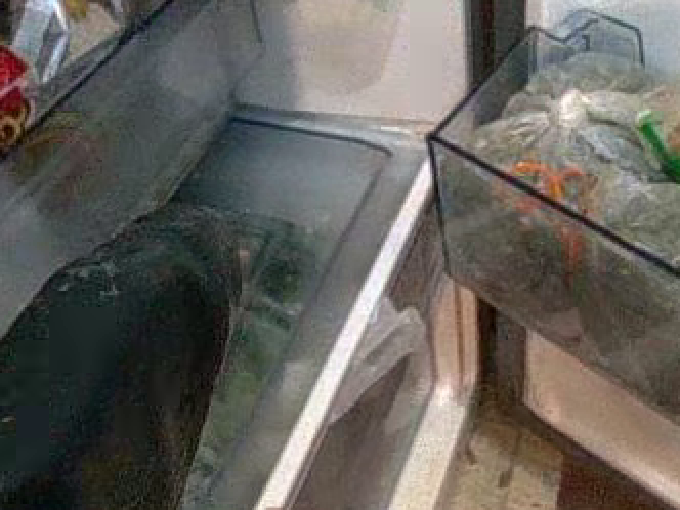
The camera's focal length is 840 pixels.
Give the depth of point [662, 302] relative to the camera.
Somewhere near 0.322 meters.

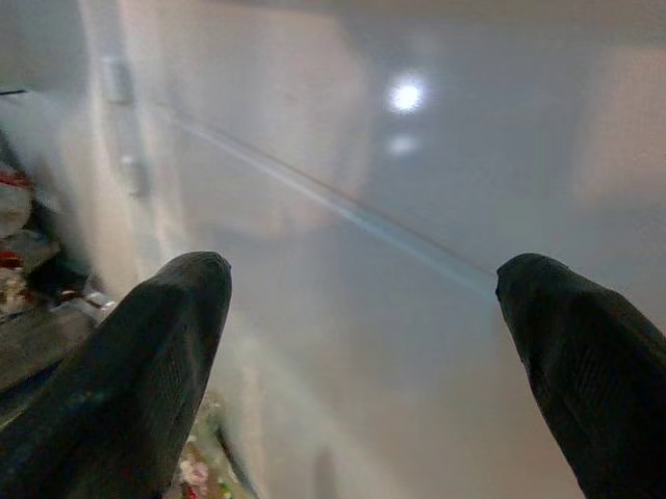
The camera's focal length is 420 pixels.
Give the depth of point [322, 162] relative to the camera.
Somewhere near 0.229 meters.

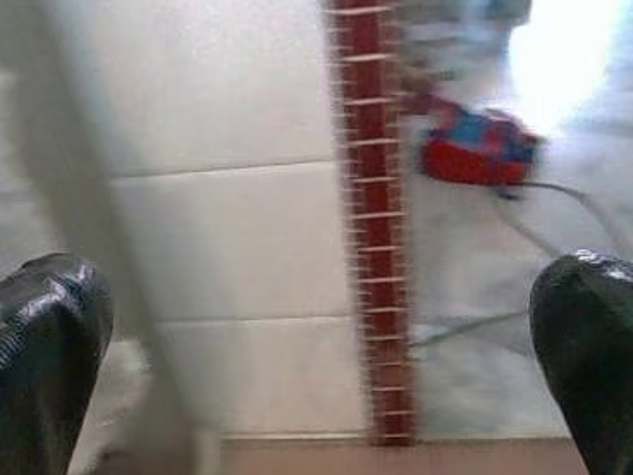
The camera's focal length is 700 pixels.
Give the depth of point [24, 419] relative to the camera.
Somewhere near 0.070 meters.

